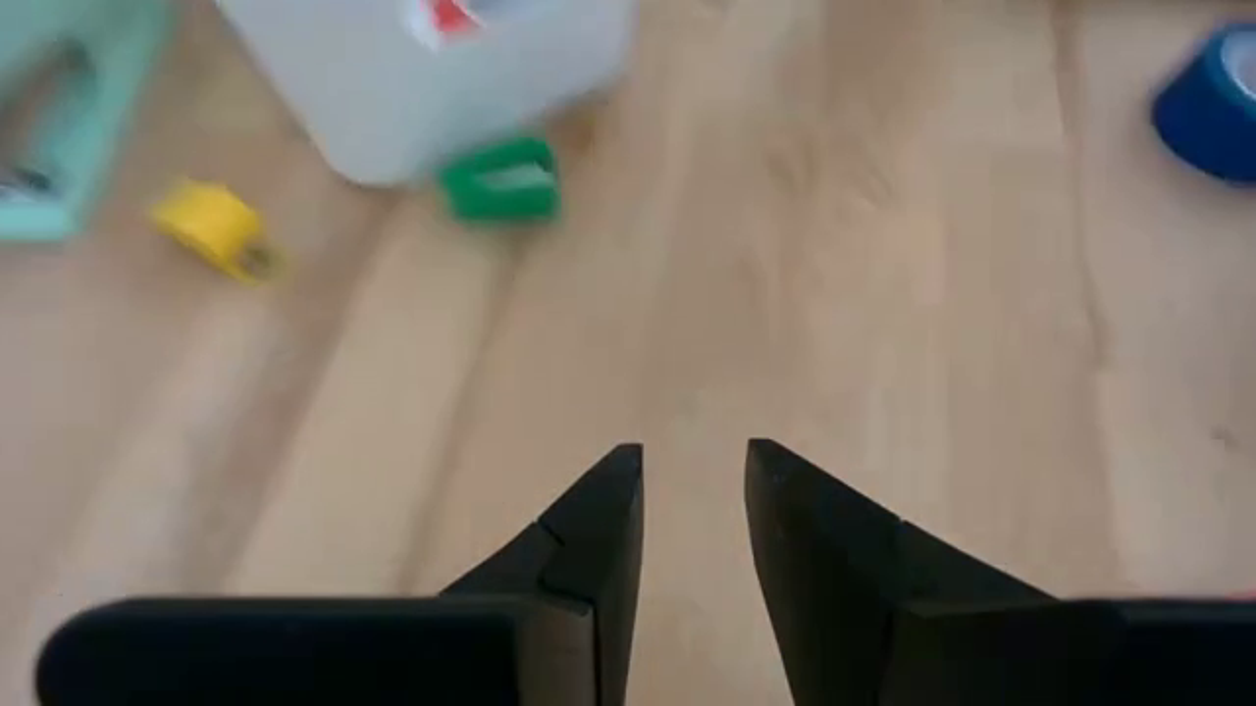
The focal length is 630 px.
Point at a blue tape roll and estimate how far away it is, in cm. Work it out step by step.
Location: (1205, 100)
Opposite edges: (1203, 46), (1203, 171)
Apparent size = 171 − 46 = 125 px
Actual size ≈ 4.6 cm
Depth = focal length × actual size ÷ apparent size = 630 × 4.6 ÷ 125 = 23.2 cm
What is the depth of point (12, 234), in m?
0.209
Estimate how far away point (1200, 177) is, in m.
0.237
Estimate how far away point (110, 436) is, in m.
0.181
